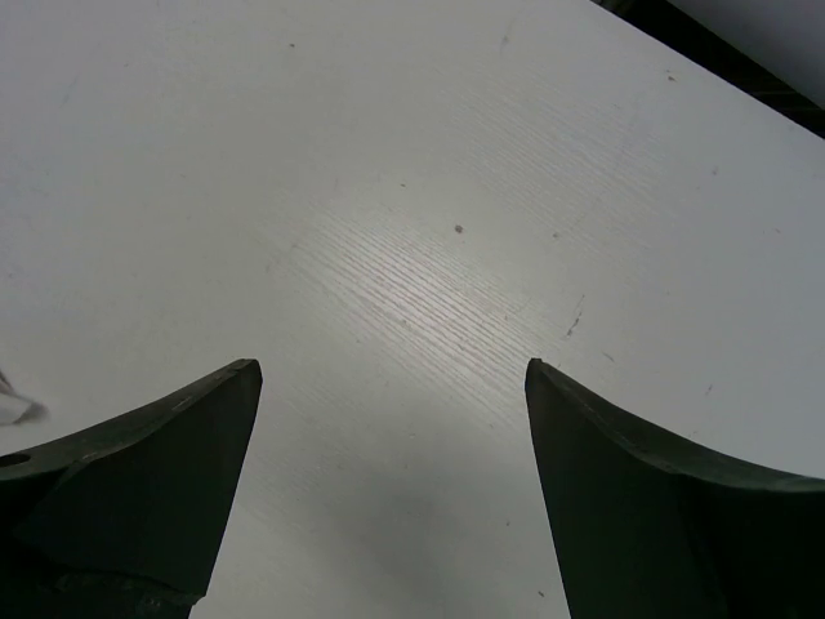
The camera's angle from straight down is 9 degrees.
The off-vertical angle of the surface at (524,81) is 90 degrees.
